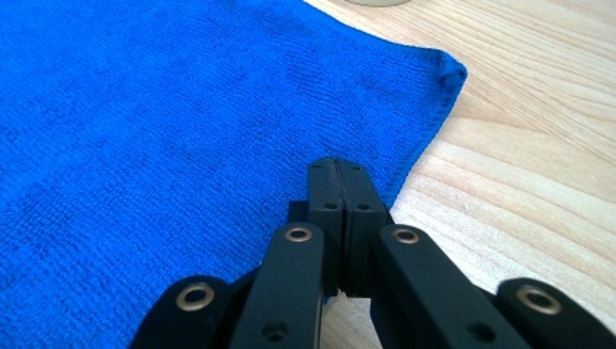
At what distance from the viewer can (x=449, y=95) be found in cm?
13.7

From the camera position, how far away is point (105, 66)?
141mm

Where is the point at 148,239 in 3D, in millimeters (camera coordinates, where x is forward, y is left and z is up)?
(93, 47, -19)

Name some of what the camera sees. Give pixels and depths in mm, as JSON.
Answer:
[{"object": "cloth", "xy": [147, 109], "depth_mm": 132}]

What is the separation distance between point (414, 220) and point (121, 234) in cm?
9.5

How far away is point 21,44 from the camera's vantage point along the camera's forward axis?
14.5 centimetres

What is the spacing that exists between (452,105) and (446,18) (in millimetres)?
66

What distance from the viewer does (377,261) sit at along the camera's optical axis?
7.1cm

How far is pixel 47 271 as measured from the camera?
0.087m

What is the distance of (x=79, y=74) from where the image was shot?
0.139 m

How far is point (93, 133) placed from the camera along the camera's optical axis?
0.126 m

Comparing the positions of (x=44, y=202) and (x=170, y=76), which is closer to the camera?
(x=44, y=202)

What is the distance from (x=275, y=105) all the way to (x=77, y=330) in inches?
3.85

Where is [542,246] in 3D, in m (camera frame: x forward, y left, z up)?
(0.110, -0.082, -0.025)

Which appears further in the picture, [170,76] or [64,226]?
[170,76]

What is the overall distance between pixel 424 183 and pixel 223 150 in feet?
0.252

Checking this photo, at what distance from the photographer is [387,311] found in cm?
6.8

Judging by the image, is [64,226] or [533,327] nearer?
[533,327]
